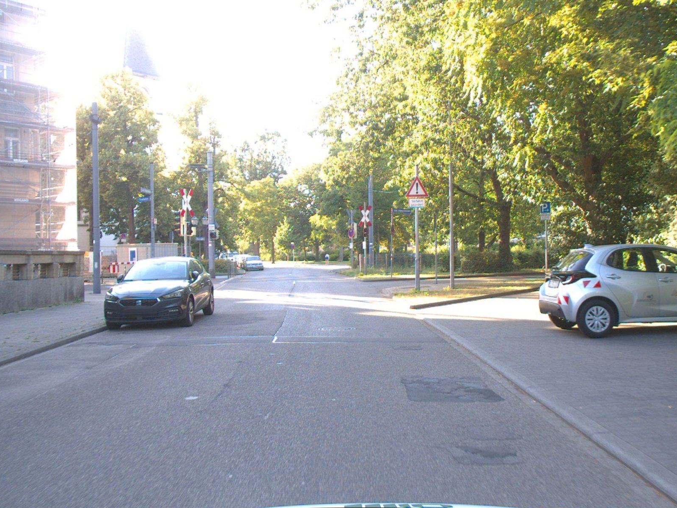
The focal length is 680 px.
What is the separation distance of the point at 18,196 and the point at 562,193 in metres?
29.1

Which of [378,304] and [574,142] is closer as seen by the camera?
[378,304]

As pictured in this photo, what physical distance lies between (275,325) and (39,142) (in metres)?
29.0

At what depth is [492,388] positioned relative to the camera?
7874 mm

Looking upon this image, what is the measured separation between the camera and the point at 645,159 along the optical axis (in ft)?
83.5

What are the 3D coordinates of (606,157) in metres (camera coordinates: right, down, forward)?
(9.74, -3.35, 24.49)

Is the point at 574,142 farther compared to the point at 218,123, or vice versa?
the point at 218,123

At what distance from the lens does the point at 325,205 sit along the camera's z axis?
57588 millimetres

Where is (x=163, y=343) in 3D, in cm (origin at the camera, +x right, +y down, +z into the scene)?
(-308, 149, 1216)

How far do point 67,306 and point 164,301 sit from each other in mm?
6847

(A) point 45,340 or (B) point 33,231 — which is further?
(B) point 33,231

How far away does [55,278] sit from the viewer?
1973 centimetres

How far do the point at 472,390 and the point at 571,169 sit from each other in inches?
792

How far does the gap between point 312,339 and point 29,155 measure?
31.5 m

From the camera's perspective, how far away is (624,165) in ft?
91.4

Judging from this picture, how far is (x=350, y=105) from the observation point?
92.3 ft

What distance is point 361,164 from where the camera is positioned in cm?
3293

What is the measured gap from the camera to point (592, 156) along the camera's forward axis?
2503cm

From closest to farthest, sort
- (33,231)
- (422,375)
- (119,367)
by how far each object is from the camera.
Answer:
(422,375)
(119,367)
(33,231)

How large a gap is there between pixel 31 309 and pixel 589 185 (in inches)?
719

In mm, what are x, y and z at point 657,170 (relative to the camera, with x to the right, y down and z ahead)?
(8709, -2160, 18336)

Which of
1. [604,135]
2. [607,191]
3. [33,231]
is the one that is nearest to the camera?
[604,135]

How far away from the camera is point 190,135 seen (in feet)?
194
